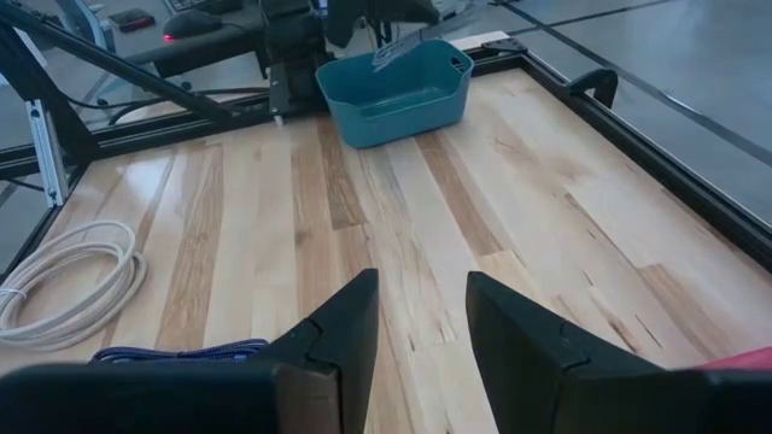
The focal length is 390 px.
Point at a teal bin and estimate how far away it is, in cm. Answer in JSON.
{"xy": [392, 89], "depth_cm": 62.1}
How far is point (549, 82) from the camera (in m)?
0.593
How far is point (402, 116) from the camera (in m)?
0.513
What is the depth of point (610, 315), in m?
0.316
